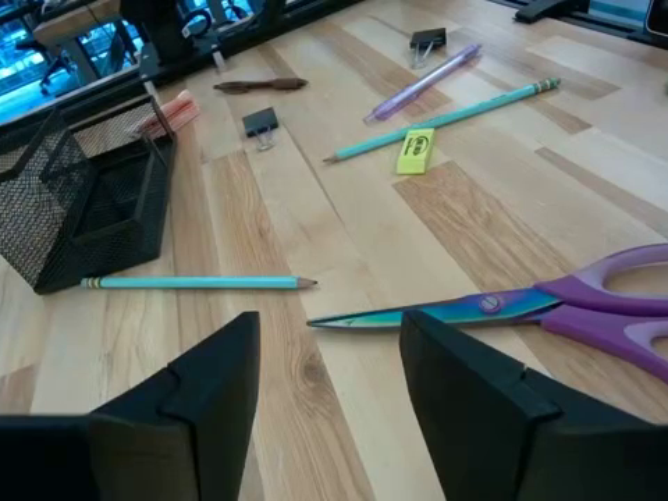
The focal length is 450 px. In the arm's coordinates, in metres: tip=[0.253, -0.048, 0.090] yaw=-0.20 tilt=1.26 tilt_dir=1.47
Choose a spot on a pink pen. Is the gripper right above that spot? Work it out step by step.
Pink pen: pixel (415, 89)
Going straight down, the gripper lands: below the image
Offset right in the image ≈ 0.081 m
Offset up in the image ≈ 0.332 m
Image right, in the arm's axes = (cos(yaw), sin(yaw)) = (cos(-0.20), sin(-0.20)) = (0.980, -0.199)
Image up, in the arm's axes = (-sin(yaw), cos(yaw)) = (0.199, 0.980)
Move = offset right * image right + offset up * image up = 0.081 * (0.980, -0.199) + 0.332 * (0.199, 0.980) = (0.145, 0.309) m
Target = tip + move = (0.253, -0.048) + (0.145, 0.309) = (0.398, 0.261) m
Length of the move = sqrt(0.145^2 + 0.309^2) = 0.341 m
Lined up (within 0.02 m)? 0.341 >= 0.02, so no
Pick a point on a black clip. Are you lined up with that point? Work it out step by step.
Black clip: pixel (259, 123)
Going straight down, the gripper lands: below the image
Offset right in the image ≈ -0.067 m
Offset up in the image ≈ 0.352 m
Image right, in the arm's axes = (cos(yaw), sin(yaw)) = (cos(-0.20), sin(-0.20)) = (0.980, -0.199)
Image up, in the arm's axes = (-sin(yaw), cos(yaw)) = (0.199, 0.980)
Move = offset right * image right + offset up * image up = -0.067 * (0.980, -0.199) + 0.352 * (0.199, 0.980) = (0.004, 0.358) m
Target = tip + move = (0.253, -0.048) + (0.004, 0.358) = (0.257, 0.310) m
Length of the move = sqrt(0.004^2 + 0.358^2) = 0.358 m
Lined up (within 0.02 m)? 0.358 >= 0.02, so no
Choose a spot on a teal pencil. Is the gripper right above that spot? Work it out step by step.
Teal pencil: pixel (547, 84)
Going straight down, the gripper lands: below the image
Offset right in the image ≈ 0.169 m
Offset up in the image ≈ 0.275 m
Image right, in the arm's axes = (cos(yaw), sin(yaw)) = (cos(-0.20), sin(-0.20)) = (0.980, -0.199)
Image up, in the arm's axes = (-sin(yaw), cos(yaw)) = (0.199, 0.980)
Move = offset right * image right + offset up * image up = 0.169 * (0.980, -0.199) + 0.275 * (0.199, 0.980) = (0.220, 0.236) m
Target = tip + move = (0.253, -0.048) + (0.220, 0.236) = (0.473, 0.188) m
Length of the move = sqrt(0.220^2 + 0.236^2) = 0.323 m
Lined up (within 0.02 m)? 0.323 >= 0.02, so no
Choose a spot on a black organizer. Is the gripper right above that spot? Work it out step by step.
Black organizer: pixel (59, 188)
Going straight down, the gripper lands: below the image
Offset right in the image ≈ -0.217 m
Offset up in the image ≈ 0.238 m
Image right, in the arm's axes = (cos(yaw), sin(yaw)) = (cos(-0.20), sin(-0.20)) = (0.980, -0.199)
Image up, in the arm's axes = (-sin(yaw), cos(yaw)) = (0.199, 0.980)
Move = offset right * image right + offset up * image up = -0.217 * (0.980, -0.199) + 0.238 * (0.199, 0.980) = (-0.165, 0.276) m
Target = tip + move = (0.253, -0.048) + (-0.165, 0.276) = (0.088, 0.228) m
Length of the move = sqrt((-0.165)^2 + 0.276^2) = 0.322 m
Lined up (within 0.02 m)? 0.322 >= 0.02, so no
